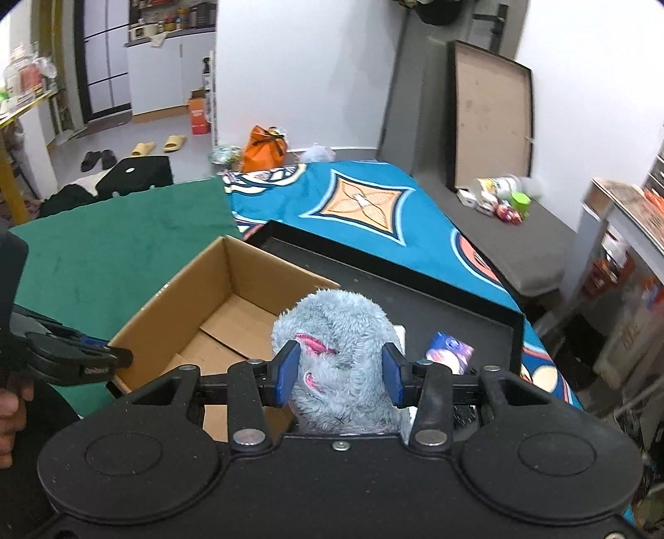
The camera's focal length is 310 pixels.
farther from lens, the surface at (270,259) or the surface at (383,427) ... The surface at (270,259).
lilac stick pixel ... Not in the image.
